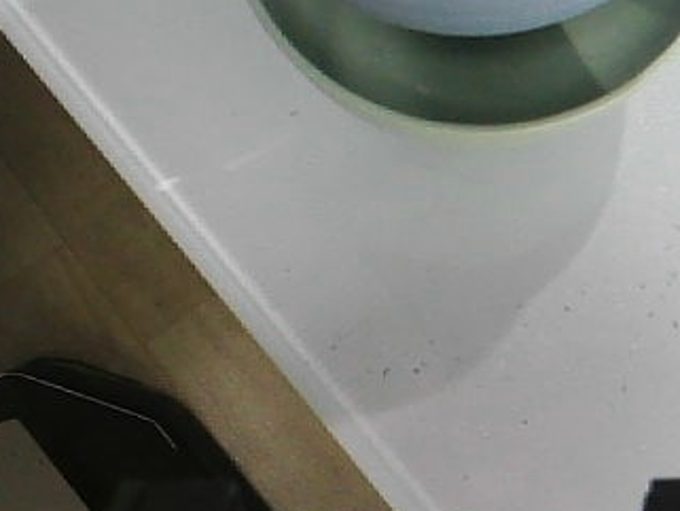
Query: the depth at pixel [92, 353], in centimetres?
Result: ~119.7 cm
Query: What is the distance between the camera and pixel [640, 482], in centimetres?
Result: ~29.4 cm
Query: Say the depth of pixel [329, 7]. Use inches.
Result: ~12.1 in
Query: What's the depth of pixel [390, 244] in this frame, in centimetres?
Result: ~31.8 cm
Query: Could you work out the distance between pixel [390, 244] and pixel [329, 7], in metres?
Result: ~0.072 m
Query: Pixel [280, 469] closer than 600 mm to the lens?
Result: no
